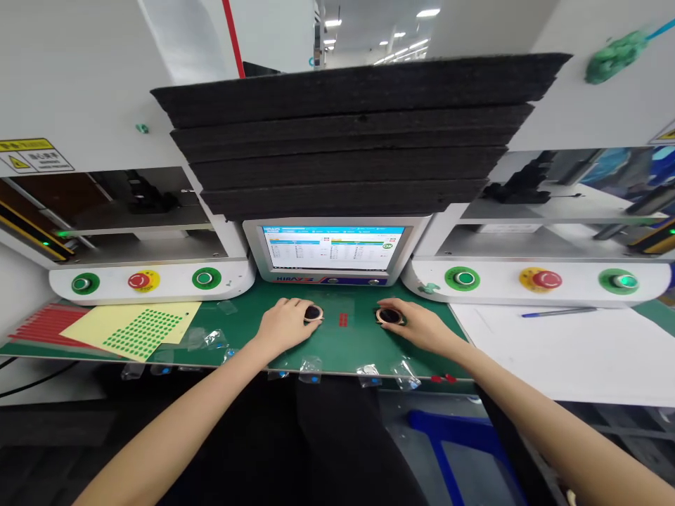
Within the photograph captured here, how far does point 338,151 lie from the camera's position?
22.1cm

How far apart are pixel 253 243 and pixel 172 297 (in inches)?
9.47

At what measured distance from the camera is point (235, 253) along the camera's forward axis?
0.406 meters

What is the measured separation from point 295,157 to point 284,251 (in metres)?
0.220

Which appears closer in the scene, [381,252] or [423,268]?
[381,252]

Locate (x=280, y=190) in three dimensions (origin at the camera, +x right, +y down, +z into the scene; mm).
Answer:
(-66, -93, 245)

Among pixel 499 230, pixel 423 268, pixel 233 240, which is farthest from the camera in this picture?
pixel 499 230

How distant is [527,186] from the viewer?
1.597ft

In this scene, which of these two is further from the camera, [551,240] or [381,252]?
[551,240]

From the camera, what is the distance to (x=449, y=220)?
0.381 metres

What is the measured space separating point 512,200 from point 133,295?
30.67 inches

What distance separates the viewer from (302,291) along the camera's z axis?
0.474 m

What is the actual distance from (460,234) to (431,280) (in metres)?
0.162

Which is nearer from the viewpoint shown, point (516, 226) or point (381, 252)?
point (381, 252)

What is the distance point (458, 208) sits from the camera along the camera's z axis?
37.0cm

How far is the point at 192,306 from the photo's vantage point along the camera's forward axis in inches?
16.39

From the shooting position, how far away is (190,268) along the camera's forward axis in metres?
0.410

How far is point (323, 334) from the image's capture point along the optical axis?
398mm

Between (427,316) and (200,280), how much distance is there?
0.405 metres

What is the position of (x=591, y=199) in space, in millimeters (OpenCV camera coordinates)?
(476, -137, 537)

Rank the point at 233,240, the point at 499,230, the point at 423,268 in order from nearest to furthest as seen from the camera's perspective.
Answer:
the point at 233,240 < the point at 423,268 < the point at 499,230

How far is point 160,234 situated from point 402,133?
526mm

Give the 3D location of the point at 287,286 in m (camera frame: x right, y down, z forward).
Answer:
(-0.111, 0.095, 0.475)
